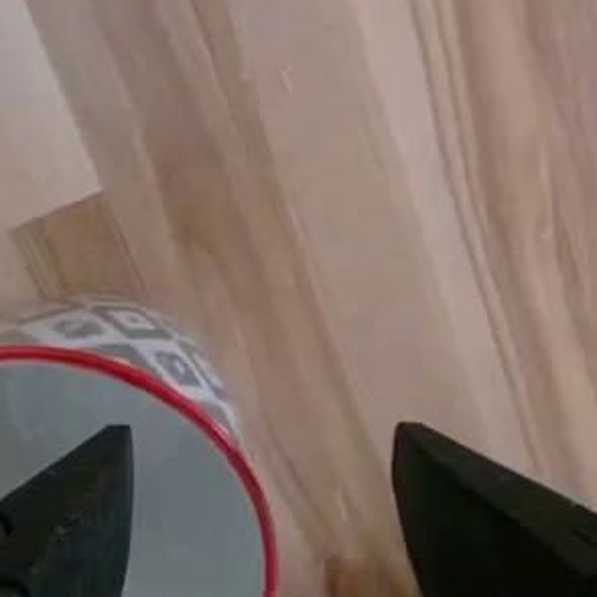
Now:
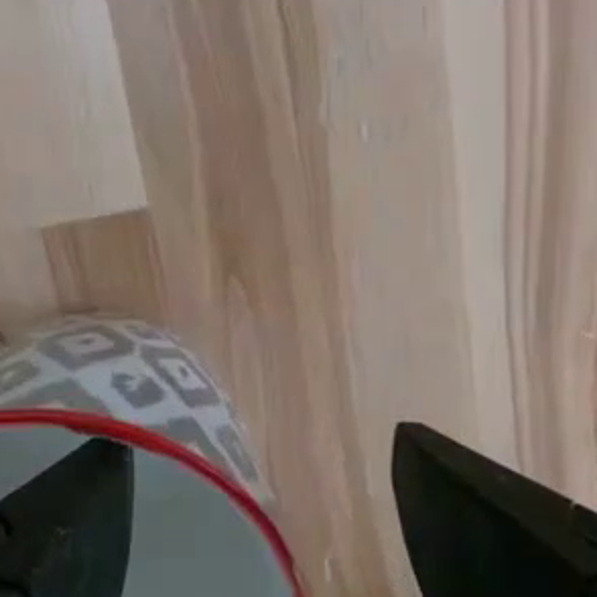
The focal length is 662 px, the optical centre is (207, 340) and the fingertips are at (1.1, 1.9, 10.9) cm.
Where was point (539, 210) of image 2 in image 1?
[469, 121]
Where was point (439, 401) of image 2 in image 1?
[411, 314]
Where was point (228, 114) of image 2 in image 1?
[159, 93]
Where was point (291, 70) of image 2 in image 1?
[209, 42]
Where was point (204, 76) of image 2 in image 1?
[130, 64]
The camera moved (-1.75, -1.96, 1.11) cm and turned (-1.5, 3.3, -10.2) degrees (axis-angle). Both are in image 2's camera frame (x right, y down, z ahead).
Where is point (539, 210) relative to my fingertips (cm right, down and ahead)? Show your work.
In image 1: (469, 121)
Lens distortion: small
Corrected for the turn = (469, 121) rotated by (1.5, -3.3, 10.2) degrees = (463, 153)
Shift in x = 463 − 539 = -76 px
Pixels from centre = 463 − 207 = 256 px
Depth = (focal length × move right − pixels from centre × move ahead) ÷ shift = (662 × (-1.75) − 256 × 1.11) ÷ (-76) = (-1158.5 − 284.16) ÷ (-76) = -1442.66 ÷ (-76) = 19.0 cm
Right of the camera ≈ 9.7 cm
Down from the camera ≈ -3.8 cm
Offset = (right, down, depth) − fingertips = (9.7, -3.8, 19.0) − (1.1, 1.9, 10.9) = (8.6, -5.7, 8.1) cm
Would closing now pinch that exact spot? no
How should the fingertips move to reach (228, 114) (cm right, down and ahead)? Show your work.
In image 1: (159, 93)
Lens distortion: small
Corrected for the turn = (159, 93) rotated by (1.5, -3.3, 10.2) degrees = (167, 64)
Shift in x = 167 − 228 = -61 px
Pixels from centre = 167 − 207 = -40 px
Depth = (focal length × move right − pixels from centre × move ahead) ÷ shift = (662 × (-1.75) − (-40) × 1.11) ÷ (-61) = (-1158.5 − (-44.4)) ÷ (-61) = -1114.1 ÷ (-61) = 18.3 cm
Right of the camera = (x − centre x) × depth ÷ focal length = (228 − 207) × 18.3 ÷ 662 = 0.6 cm
Down from the camera = (y − centre y) × depth ÷ focal length = (114 − 340) × 18.3 ÷ 662 = -6.2 cm
Offset = (right, down, depth) − fingertips = (0.6, -6.2, 18.3) − (1.1, 1.9, 10.9) = (-0.5, -8.1, 7.4) cm
Would closing now pinch that exact spot? no
